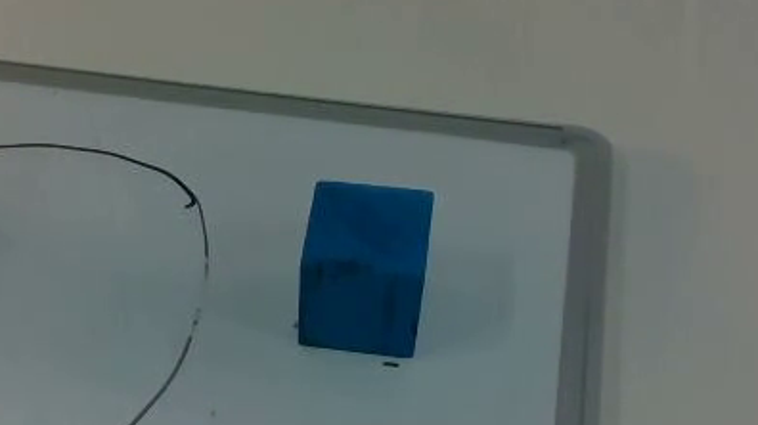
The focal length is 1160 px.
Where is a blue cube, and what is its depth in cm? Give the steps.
Pixel: (368, 232)
Edge pixels: (353, 350), (372, 187)
Apparent size = sqrt((372 - 353)^2 + (350 - 187)^2) = 164 px
True size: about 6.7 cm
Distance = focal length * true size / apparent size = 1160 * 6.7 / 164 = 47.4 cm
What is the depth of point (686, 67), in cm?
61.8
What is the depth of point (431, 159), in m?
0.565
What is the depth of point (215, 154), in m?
0.569
